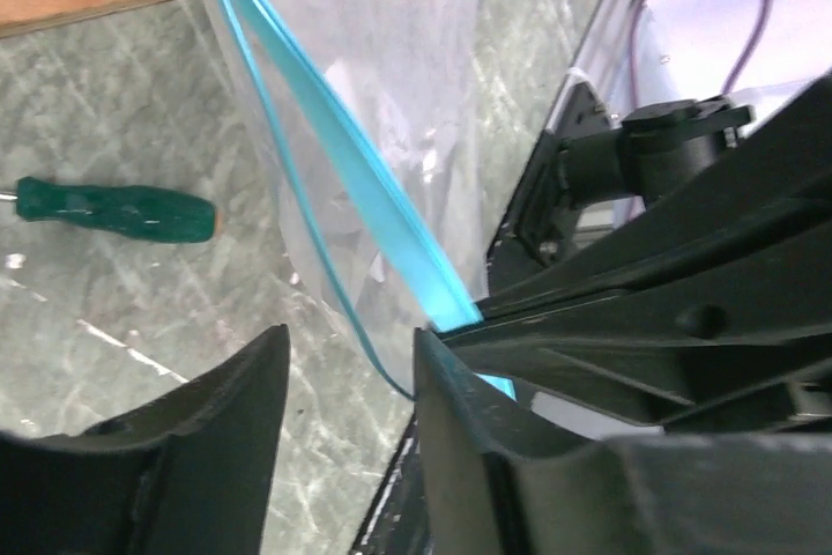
Question: Robot, is the green-handled screwdriver under 3 inches from your finger tips? (yes/no)
Answer: no

